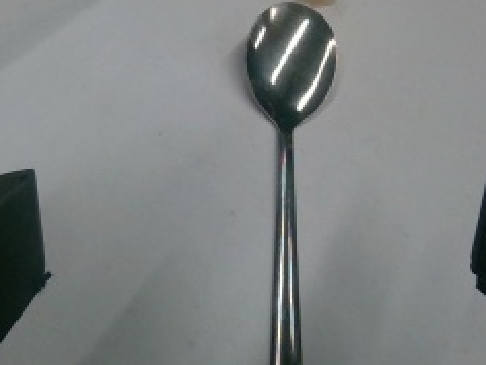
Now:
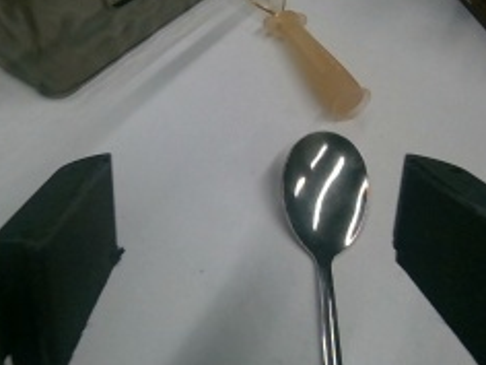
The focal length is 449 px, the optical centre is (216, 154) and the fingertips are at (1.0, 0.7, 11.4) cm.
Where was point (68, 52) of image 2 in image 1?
out of view
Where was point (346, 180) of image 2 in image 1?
[312, 37]
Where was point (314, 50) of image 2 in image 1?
out of view
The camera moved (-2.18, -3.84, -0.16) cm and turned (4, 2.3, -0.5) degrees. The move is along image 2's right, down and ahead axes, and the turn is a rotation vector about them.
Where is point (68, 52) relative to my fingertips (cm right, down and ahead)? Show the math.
Same point in image 1: out of view, so can't triangulate
Estimated depth: about 19.4 cm
Right of the camera = (x - centre x) * depth / focal length = (68 - 216) * 19.4 / 449 = -6.4 cm
Down from the camera = (y - centre y) * depth / focal length = (52 - 154) * 19.4 / 449 = -4.4 cm
From the fingertips = (right, down, depth) - fingertips = (-6.4, -4.4, 19.4) - (1.0, 0.7, 11.4) = (-7.4, -5.1, 8.0) cm
Between the fingers? no
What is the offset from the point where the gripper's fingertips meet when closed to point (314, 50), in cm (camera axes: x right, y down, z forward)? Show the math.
Same point in image 1: out of view, so can't triangulate
Estimated depth: about 23.6 cm
Right of the camera = (x - centre x) * depth / focal length = (314 - 216) * 23.6 / 449 = 5.2 cm
Down from the camera = (y - centre y) * depth / focal length = (50 - 154) * 23.6 / 449 = -5.5 cm
From the fingertips = (right, down, depth) - fingertips = (5.2, -5.5, 23.6) - (1.0, 0.7, 11.4) = (4.2, -6.2, 12.2) cm
Between the fingers? no
